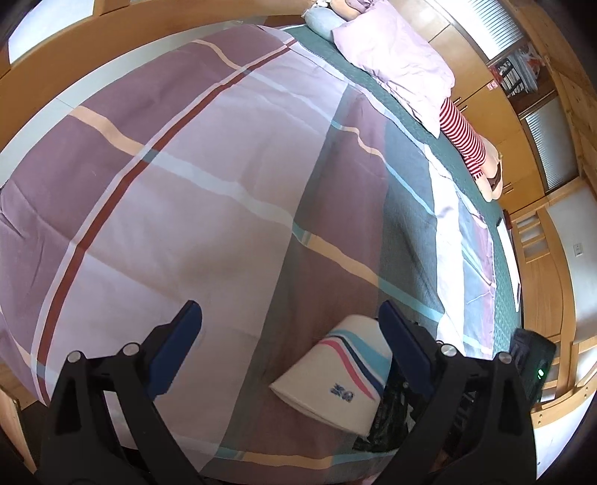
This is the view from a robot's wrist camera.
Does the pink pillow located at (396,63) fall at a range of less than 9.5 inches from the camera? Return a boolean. false
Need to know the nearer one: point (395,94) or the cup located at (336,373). the cup located at (336,373)
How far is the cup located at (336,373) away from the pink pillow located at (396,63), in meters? 0.785 meters
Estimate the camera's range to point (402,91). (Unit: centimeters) 53.2 centimeters
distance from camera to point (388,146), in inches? 14.8 inches
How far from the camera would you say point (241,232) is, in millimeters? 184 millimeters
